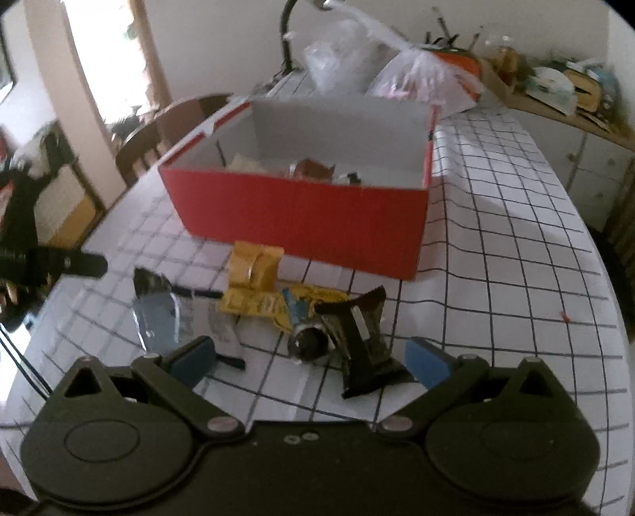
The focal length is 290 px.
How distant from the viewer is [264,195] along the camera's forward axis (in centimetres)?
24.6

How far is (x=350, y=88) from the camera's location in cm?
59.2

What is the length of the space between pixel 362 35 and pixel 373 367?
700mm

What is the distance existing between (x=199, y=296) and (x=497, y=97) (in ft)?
2.798

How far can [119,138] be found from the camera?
2569 millimetres

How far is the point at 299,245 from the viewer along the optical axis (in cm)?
28.9

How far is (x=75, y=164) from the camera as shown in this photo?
1.353 m

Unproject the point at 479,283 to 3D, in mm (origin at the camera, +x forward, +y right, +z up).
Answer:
(258, 166, -14)

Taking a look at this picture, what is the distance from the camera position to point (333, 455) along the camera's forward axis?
48 millimetres

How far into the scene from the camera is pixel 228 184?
0.832 ft

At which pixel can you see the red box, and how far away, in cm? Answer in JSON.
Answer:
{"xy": [310, 214], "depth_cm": 24.6}

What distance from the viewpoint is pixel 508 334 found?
218 mm

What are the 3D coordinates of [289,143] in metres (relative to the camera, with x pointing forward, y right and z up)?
(0.432, -0.034, 0.196)

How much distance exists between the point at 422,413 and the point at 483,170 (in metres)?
0.444

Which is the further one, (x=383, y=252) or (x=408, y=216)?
(x=383, y=252)

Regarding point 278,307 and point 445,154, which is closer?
point 278,307

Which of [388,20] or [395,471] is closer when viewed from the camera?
[395,471]

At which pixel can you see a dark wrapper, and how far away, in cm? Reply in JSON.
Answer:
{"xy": [357, 345], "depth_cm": 20.2}

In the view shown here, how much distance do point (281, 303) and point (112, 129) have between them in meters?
3.435

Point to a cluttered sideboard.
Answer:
(564, 103)
